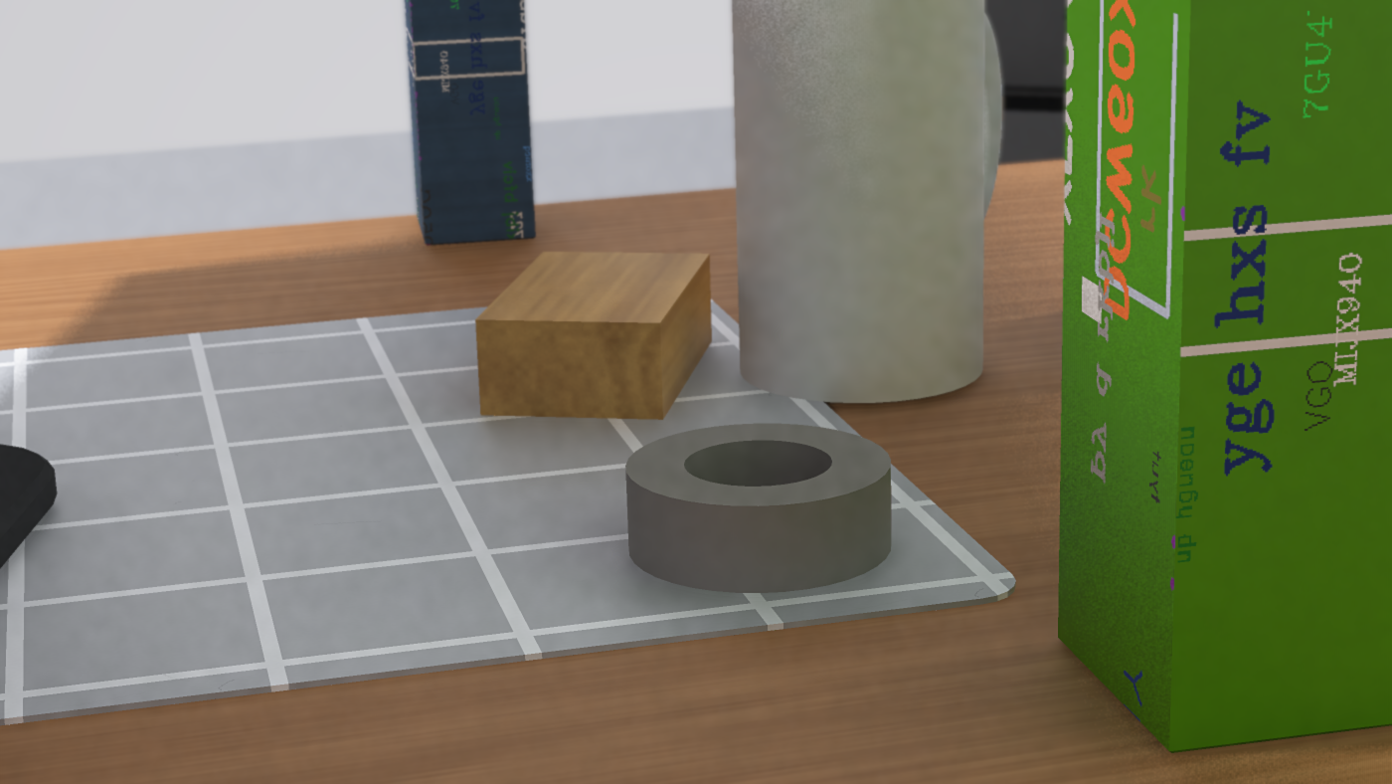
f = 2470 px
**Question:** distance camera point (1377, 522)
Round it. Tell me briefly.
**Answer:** Maybe 43 cm.

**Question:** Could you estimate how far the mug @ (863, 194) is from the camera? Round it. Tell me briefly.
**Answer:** 62 cm from the camera.

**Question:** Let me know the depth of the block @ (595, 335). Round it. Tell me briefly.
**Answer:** Approximately 63 cm.

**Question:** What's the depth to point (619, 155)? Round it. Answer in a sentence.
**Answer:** It's 493 cm away.

